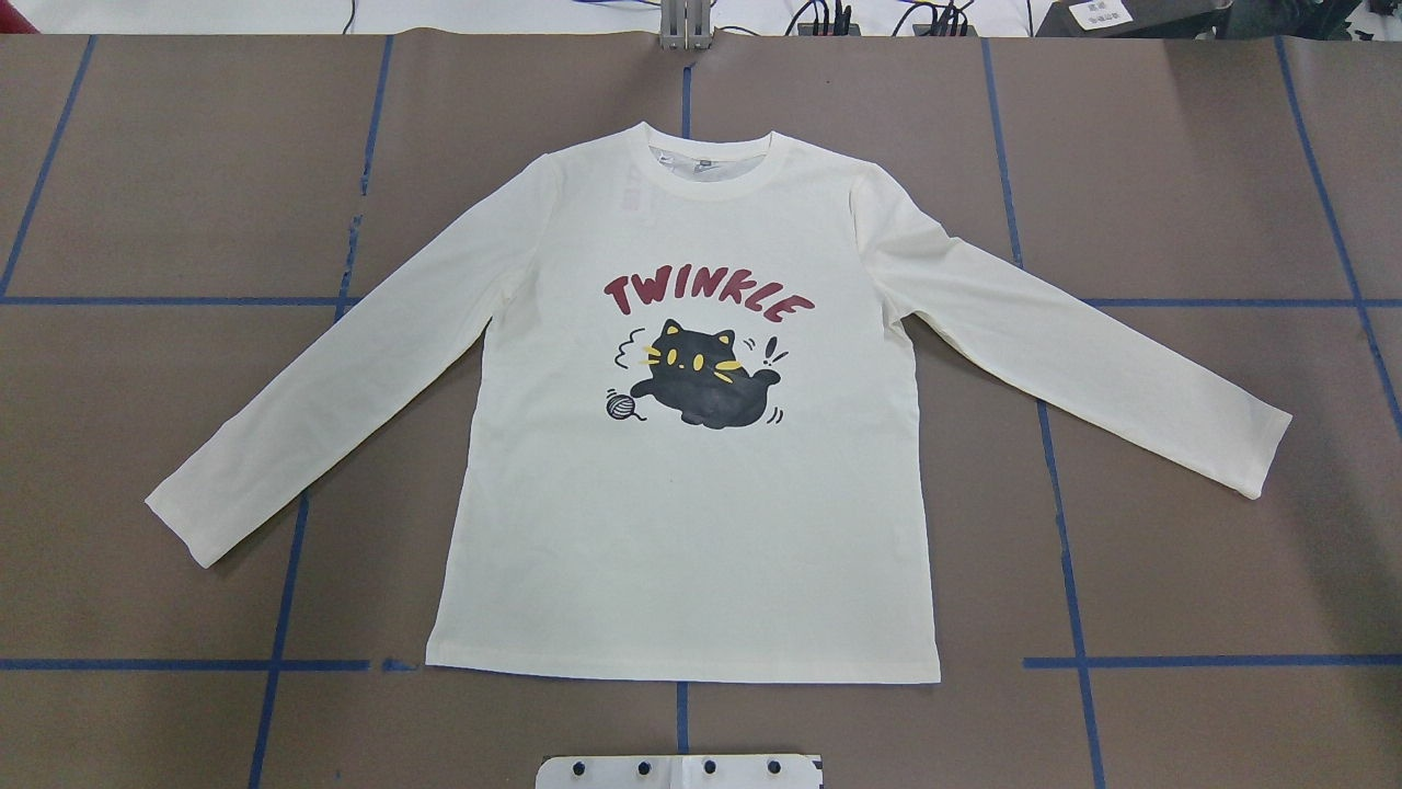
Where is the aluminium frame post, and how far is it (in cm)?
(685, 24), 99.1 cm
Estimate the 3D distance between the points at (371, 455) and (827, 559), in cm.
49.8
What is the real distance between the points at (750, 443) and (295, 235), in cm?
60.7
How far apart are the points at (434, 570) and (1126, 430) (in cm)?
76.0
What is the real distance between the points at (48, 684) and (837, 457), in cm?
80.8
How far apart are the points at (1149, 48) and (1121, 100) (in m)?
0.093
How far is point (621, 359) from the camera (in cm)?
86.9
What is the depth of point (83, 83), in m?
0.997
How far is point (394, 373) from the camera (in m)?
0.860
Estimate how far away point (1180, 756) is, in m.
0.734
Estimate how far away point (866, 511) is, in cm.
81.1
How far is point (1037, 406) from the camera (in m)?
0.856
